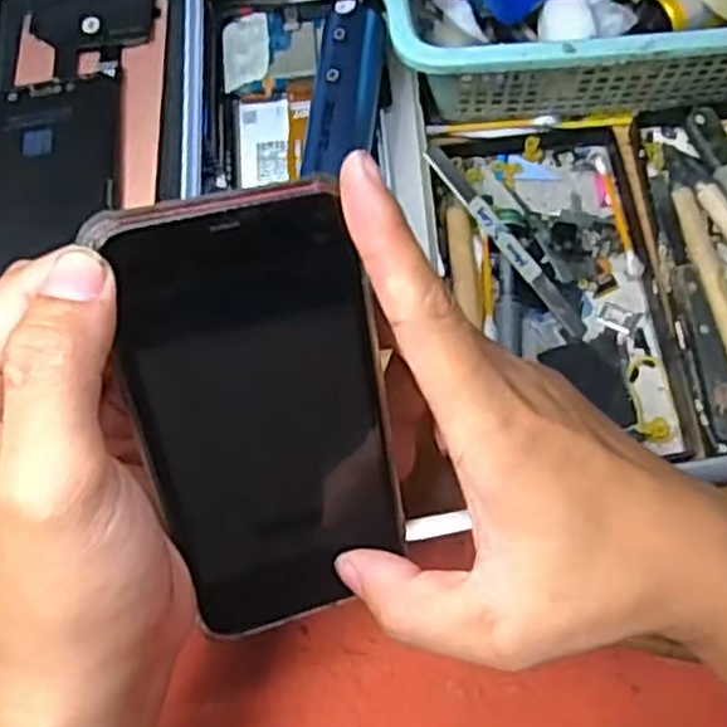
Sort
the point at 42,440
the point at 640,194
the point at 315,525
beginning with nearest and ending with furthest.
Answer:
the point at 42,440 → the point at 315,525 → the point at 640,194

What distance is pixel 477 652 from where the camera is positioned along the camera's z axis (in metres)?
0.24

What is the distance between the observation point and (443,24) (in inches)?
15.53

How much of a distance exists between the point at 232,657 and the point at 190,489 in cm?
10.8

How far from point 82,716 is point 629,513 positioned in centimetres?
16.3

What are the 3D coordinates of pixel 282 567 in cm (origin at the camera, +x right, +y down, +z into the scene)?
(-2.8, 7.1, 28.4)

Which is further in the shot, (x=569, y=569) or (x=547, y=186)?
(x=547, y=186)

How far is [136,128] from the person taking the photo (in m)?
0.37

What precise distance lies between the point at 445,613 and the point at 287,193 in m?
0.13

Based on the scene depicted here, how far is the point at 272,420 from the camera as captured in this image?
0.26 meters

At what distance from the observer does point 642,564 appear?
236mm

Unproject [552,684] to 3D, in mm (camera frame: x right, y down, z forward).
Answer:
(76, 128, 319)

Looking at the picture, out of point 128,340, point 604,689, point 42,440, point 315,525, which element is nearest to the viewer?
point 42,440

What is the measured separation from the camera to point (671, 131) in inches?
15.95

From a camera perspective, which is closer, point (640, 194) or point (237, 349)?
point (237, 349)

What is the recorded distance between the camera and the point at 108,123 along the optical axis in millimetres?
370

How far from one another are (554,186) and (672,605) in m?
0.23

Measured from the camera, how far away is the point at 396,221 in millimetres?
229

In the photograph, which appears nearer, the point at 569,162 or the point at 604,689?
the point at 604,689

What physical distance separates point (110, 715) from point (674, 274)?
0.29 meters

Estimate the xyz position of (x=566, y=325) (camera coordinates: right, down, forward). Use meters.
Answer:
(0.096, -0.018, 0.375)

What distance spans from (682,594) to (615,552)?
24 mm

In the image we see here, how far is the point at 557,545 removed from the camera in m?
0.24
